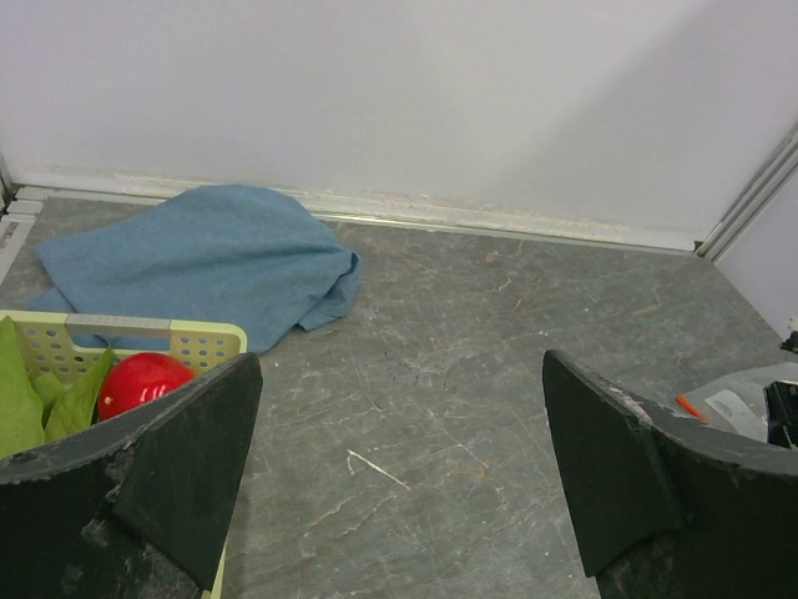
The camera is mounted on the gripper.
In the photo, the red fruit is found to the left of the gripper.
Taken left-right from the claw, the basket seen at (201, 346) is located 17.8 centimetres to the left.
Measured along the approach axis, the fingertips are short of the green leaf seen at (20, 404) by 8.4 centimetres.
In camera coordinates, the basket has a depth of 42.9 centimetres.
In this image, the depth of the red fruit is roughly 38.6 centimetres.
